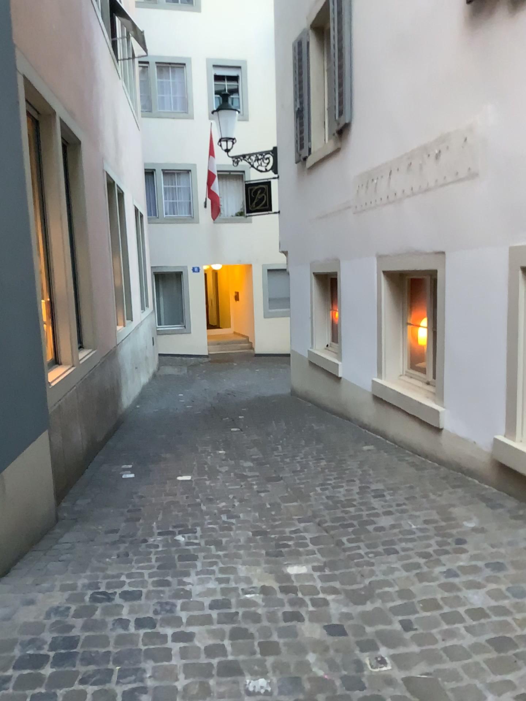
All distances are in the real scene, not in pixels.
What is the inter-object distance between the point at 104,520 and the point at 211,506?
0.66 metres

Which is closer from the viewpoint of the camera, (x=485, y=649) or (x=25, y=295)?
(x=485, y=649)

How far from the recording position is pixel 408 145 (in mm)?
4602

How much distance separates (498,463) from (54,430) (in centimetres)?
290

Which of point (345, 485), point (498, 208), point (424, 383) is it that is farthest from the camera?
point (424, 383)

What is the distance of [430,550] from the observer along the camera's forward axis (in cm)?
285

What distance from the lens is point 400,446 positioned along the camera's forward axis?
4.96 m

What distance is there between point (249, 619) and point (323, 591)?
0.39 metres

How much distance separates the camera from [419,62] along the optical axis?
4.36 metres

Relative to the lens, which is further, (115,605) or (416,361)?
(416,361)

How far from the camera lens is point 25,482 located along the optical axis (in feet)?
9.61

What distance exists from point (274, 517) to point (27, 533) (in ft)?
4.47

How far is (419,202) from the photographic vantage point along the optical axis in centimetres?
462

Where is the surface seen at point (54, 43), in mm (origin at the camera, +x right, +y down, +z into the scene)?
(-1728, -2496, 4848)

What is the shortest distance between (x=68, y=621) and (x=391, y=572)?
141 centimetres

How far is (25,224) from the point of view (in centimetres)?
318

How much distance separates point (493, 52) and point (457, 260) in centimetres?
128

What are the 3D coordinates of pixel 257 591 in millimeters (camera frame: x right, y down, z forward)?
(-19, 1069, 2496)

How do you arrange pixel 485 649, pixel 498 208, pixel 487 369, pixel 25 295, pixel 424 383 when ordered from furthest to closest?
pixel 424 383 > pixel 487 369 > pixel 498 208 > pixel 25 295 > pixel 485 649

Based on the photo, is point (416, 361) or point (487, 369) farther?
point (416, 361)

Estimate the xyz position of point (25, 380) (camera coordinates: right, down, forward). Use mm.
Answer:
(-1242, 198, 3043)

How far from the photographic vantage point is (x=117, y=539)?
3.09 metres

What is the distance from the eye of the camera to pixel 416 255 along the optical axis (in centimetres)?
472
